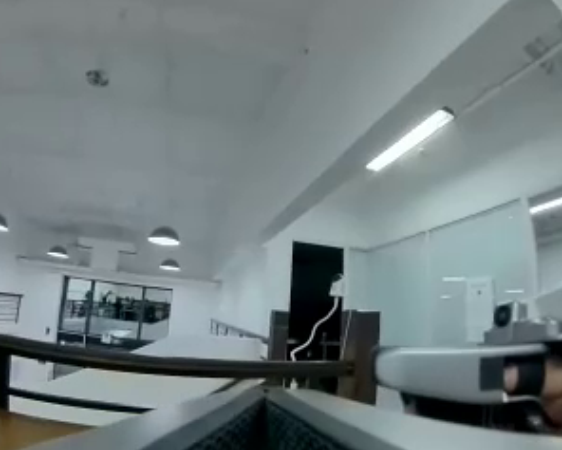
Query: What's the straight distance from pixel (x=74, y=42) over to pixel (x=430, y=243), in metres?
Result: 4.62
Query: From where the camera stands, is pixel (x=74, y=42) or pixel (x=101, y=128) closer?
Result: pixel (x=74, y=42)
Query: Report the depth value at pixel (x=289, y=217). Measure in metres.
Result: 2.80
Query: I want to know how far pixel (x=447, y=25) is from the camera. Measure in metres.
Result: 0.98
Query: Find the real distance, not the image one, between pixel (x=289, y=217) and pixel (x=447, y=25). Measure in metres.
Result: 2.06
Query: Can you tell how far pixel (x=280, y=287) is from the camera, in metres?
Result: 3.98
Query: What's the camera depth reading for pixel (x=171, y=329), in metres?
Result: 6.83
